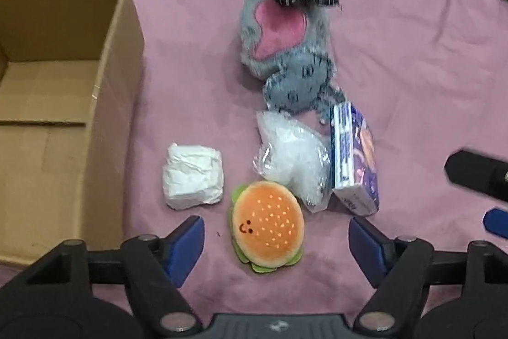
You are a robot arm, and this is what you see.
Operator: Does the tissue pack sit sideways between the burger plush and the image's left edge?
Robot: No
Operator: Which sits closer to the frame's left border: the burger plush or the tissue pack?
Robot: The burger plush
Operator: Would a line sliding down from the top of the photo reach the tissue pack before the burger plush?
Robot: Yes
